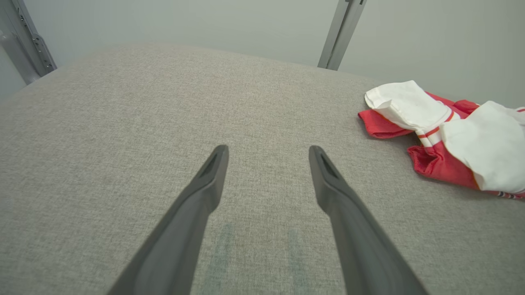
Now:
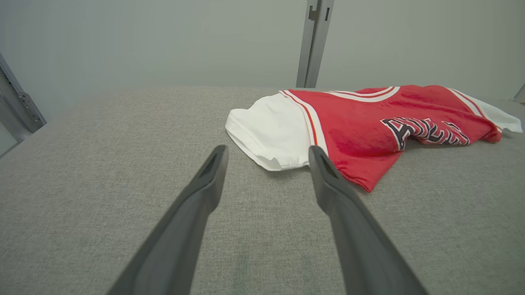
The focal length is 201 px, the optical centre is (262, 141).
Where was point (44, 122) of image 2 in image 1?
[54, 67]
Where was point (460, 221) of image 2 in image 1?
[481, 214]
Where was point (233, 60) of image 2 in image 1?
[258, 30]
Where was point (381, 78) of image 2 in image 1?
[404, 74]
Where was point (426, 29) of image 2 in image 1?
[460, 30]
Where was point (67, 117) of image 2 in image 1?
[88, 58]
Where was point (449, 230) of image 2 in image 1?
[469, 221]
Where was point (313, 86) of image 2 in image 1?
[334, 71]
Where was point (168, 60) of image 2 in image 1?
[190, 20]
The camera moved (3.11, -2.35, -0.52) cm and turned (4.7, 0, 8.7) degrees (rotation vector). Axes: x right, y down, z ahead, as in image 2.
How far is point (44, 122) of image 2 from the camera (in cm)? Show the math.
Match in image 1: (54, 67)
Lens distortion: too large to triangulate
Depth ≈ 71.8 cm
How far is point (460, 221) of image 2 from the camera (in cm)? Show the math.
Match in image 1: (481, 214)
Lens distortion: too large to triangulate
Depth ≈ 18.3 cm
